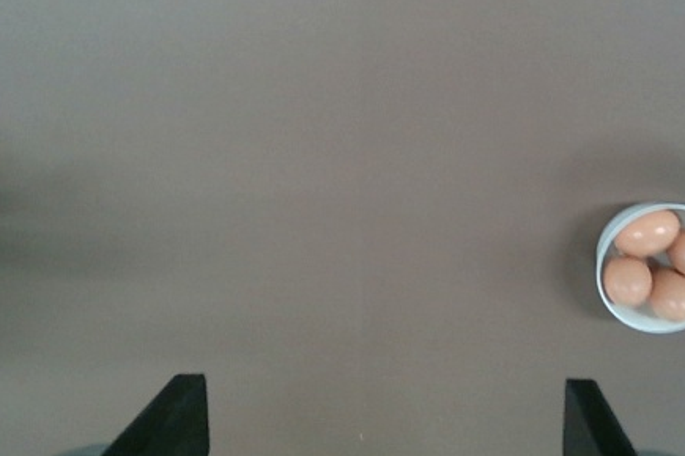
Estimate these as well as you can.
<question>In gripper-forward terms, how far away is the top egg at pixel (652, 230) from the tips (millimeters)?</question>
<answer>About 353 mm.</answer>
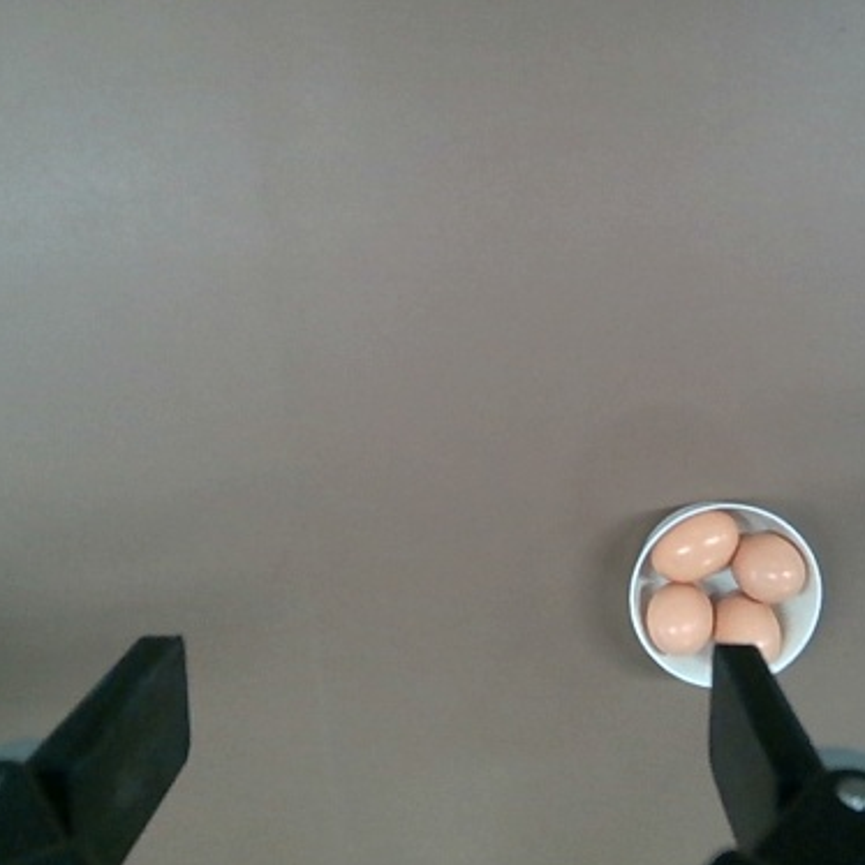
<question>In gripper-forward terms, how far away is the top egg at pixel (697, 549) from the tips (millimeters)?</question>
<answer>About 376 mm.</answer>
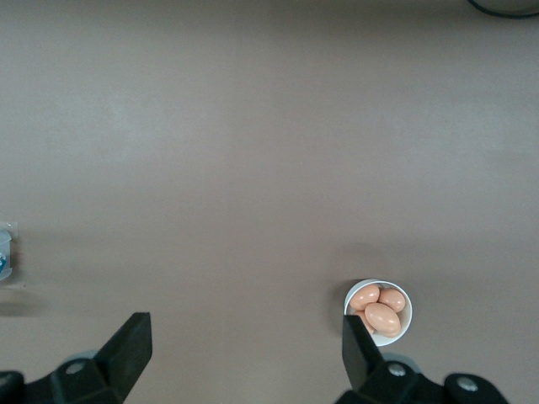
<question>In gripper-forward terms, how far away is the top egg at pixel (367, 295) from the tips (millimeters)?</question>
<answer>About 383 mm.</answer>
